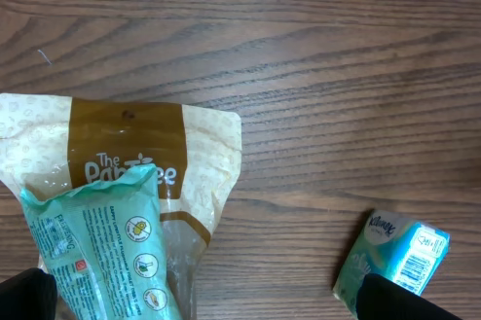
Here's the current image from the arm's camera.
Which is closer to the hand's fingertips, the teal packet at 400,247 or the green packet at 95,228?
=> the green packet
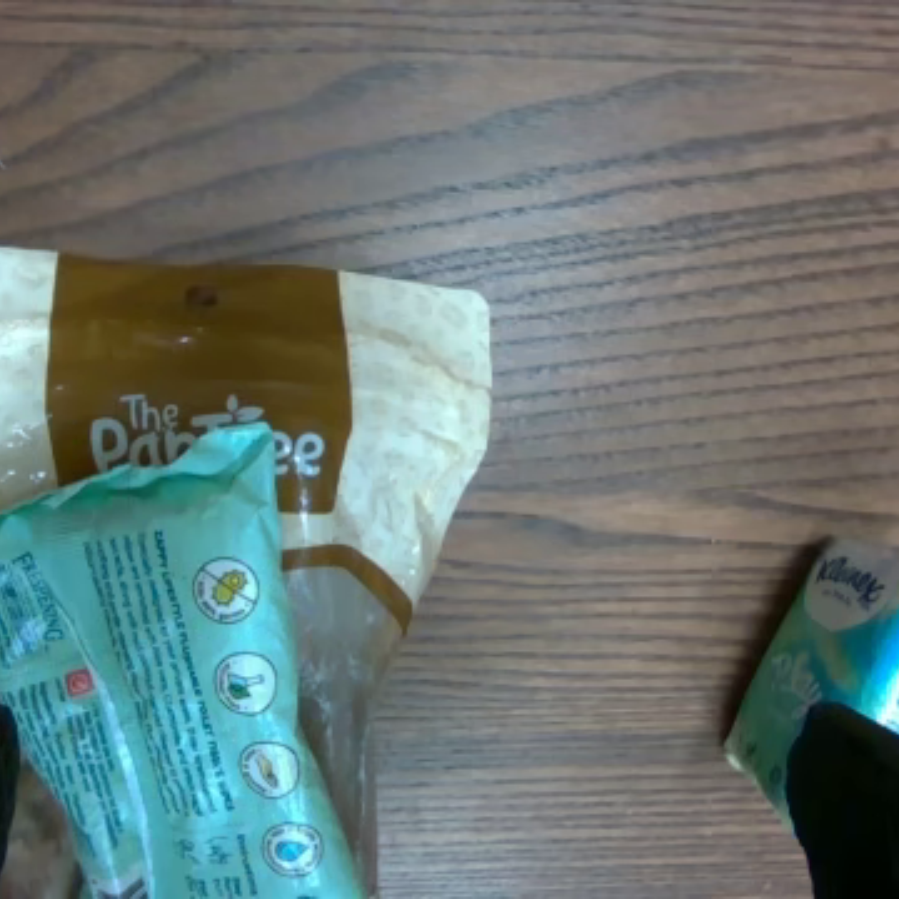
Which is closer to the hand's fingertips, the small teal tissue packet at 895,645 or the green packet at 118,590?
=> the green packet
